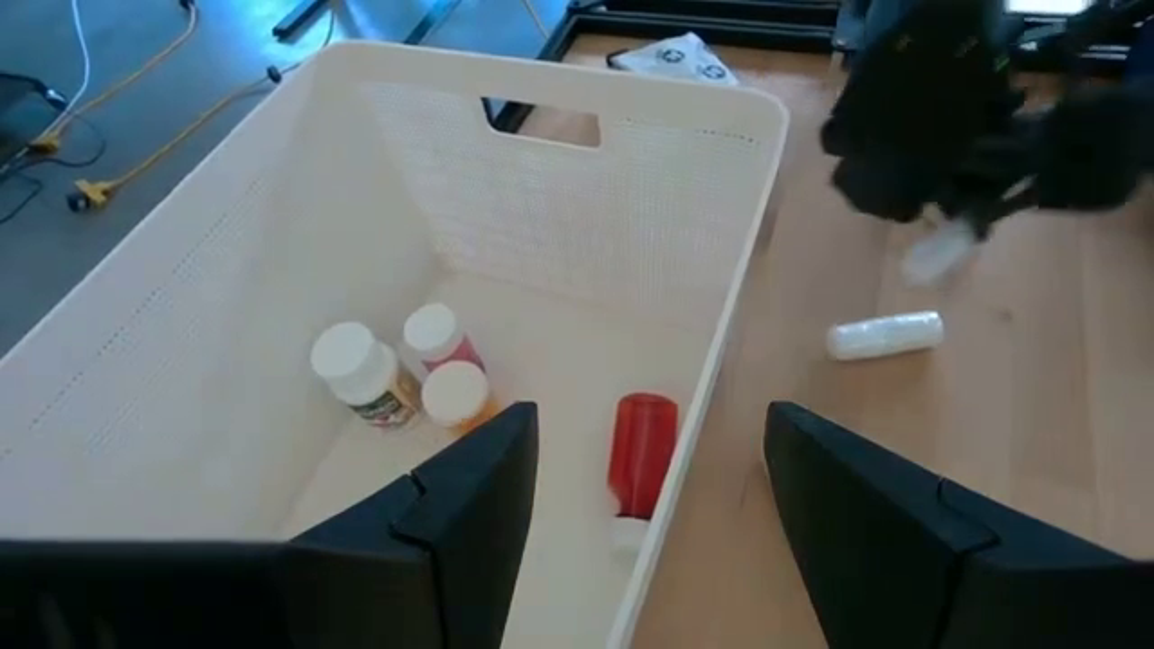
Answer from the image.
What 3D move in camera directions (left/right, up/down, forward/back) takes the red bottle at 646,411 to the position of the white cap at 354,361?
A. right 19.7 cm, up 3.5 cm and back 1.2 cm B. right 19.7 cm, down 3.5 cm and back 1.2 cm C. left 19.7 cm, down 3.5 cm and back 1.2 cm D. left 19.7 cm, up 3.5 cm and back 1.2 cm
D.
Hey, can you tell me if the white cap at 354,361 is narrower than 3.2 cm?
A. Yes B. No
B.
